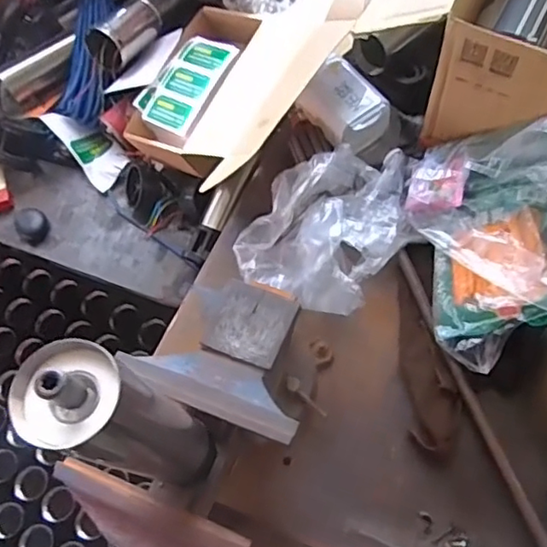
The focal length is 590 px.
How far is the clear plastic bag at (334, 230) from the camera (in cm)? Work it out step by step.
Edge pixels: (237, 237), (414, 237)
True size ≈ 23.7 cm
Size in pixels = 414 − 237 = 177 px
Depth = focal length × true size ÷ size in pixels = 590 × 23.7 ÷ 177 = 79.0 cm
